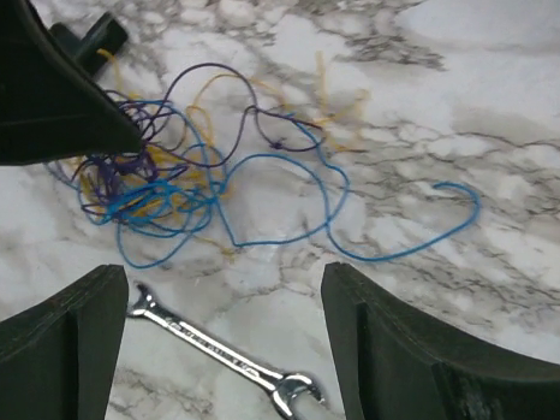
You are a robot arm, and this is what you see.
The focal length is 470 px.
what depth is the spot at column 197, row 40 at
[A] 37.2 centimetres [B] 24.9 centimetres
[A]
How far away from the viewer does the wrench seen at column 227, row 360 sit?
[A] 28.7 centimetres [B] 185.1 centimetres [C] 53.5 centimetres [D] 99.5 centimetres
[A]
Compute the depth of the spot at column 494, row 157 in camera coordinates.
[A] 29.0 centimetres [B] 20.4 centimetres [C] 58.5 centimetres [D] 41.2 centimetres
[A]
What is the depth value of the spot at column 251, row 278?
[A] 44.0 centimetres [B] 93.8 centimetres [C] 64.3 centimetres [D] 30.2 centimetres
[D]
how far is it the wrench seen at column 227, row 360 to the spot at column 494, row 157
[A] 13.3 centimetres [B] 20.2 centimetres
[B]
